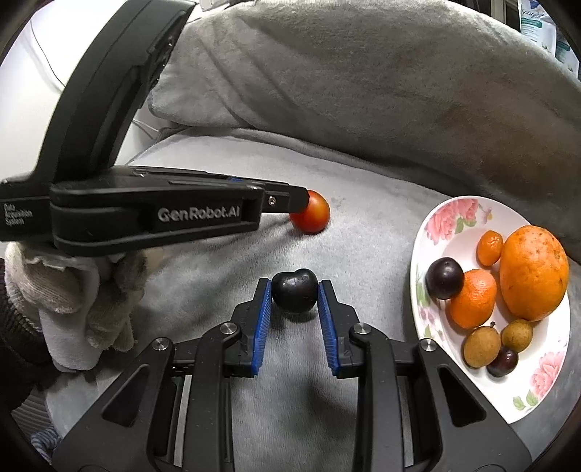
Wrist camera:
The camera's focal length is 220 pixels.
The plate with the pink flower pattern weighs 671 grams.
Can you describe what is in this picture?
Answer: A black gripper is positioned over a small dark round item on a grey surface, with a red-orange round item nearby, a floral plate of fruit-like items on the right and another black device held by a gloved hand on the left.
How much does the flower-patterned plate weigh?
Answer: 671 grams
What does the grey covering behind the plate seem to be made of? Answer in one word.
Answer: fabric
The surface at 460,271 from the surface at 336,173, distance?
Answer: That's roughly 15.5 cm.
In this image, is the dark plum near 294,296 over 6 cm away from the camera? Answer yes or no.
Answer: Yes
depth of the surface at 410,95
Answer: Close to 14.1 cm.
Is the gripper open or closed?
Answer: open
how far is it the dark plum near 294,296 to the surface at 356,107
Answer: About 17.2 cm.
